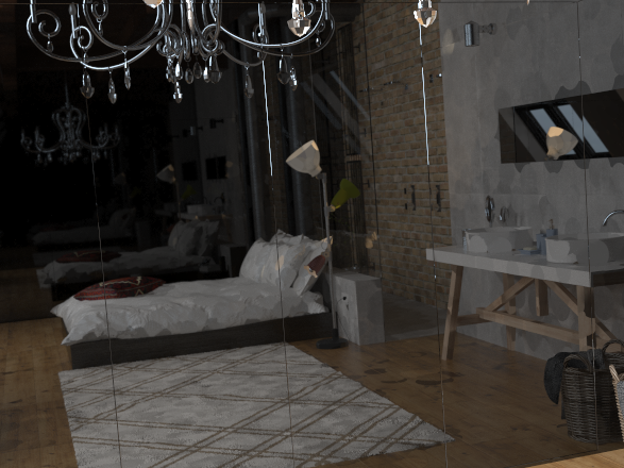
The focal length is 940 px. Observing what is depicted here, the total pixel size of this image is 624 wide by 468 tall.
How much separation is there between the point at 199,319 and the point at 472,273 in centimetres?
116

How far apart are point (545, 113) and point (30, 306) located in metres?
2.23

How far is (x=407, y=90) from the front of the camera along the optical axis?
150 inches

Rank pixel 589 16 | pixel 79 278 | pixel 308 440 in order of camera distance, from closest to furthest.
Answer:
pixel 79 278, pixel 308 440, pixel 589 16

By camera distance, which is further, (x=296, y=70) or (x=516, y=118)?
(x=516, y=118)

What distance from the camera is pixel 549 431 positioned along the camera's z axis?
13.4ft

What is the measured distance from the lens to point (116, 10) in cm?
348

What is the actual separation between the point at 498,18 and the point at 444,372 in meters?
1.50

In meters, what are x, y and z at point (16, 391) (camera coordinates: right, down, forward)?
(-1.06, 0.57, 3.44)

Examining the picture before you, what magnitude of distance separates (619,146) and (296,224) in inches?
60.0

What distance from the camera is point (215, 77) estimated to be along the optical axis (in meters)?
3.59

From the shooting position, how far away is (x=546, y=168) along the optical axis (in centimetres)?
402

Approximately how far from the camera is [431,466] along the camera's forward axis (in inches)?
154

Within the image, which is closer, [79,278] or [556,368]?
[79,278]

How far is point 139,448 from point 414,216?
1407 mm

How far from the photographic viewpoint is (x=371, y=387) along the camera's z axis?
383 centimetres

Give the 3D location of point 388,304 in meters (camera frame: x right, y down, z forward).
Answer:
(0.31, 0.29, 3.84)

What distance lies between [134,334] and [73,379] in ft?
0.87

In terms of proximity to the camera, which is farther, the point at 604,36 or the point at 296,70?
the point at 604,36

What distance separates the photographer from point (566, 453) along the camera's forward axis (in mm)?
4112

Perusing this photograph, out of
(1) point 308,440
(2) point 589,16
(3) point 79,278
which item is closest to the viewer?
(3) point 79,278

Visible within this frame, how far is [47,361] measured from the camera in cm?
346

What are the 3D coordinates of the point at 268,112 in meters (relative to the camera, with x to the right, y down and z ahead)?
(-0.17, -0.47, 3.66)
